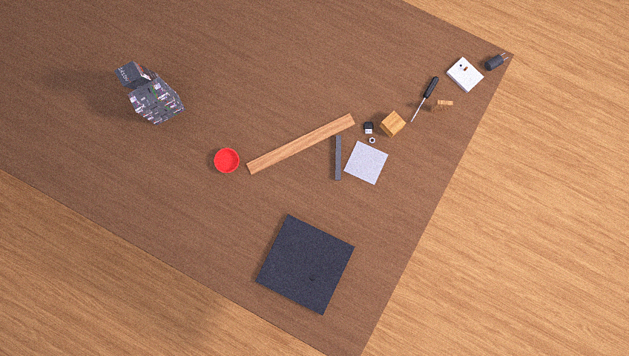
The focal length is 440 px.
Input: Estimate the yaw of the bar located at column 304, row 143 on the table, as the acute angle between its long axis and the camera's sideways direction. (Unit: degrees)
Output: 26 deg
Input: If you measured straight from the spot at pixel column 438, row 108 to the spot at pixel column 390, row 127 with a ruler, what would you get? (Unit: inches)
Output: 4.7 inches
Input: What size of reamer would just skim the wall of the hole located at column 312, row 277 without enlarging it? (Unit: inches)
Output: 0.6 inches
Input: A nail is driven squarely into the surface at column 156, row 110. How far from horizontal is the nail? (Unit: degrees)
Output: 0 deg
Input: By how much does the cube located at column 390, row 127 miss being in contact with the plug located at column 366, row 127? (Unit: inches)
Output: 0.6 inches
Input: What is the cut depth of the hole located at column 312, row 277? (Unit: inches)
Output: 0.5 inches
